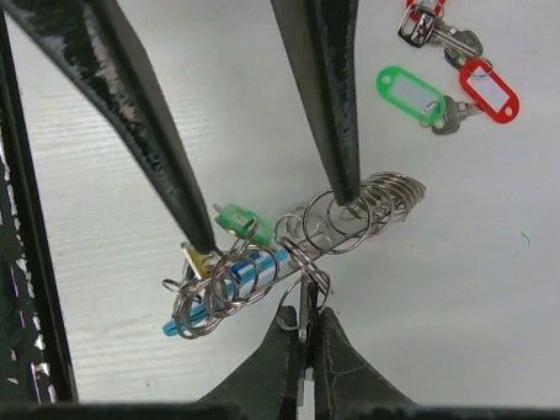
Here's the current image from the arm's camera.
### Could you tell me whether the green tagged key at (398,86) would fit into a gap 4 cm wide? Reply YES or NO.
YES.

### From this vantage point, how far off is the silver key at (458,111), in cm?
31.2 cm.

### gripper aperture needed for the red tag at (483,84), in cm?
2.3 cm.

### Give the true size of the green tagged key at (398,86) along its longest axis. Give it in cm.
4.9 cm.

